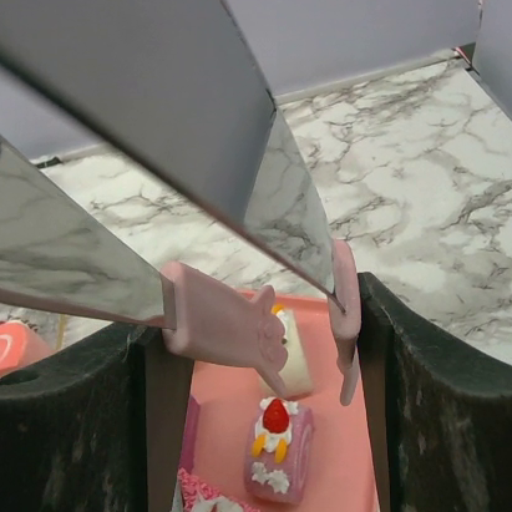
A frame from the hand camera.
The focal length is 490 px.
which way must the pink tray at (341,488) travel sideways to end up centred in the photo?
Answer: Left
How do I get the small cake at (280,432) to the location of the pink tray at (341,488)? Answer in camera directions: left/right, up/down, forward/back.
Answer: 3.9 centimetres to the right, 4.6 centimetres down, 2.0 centimetres forward
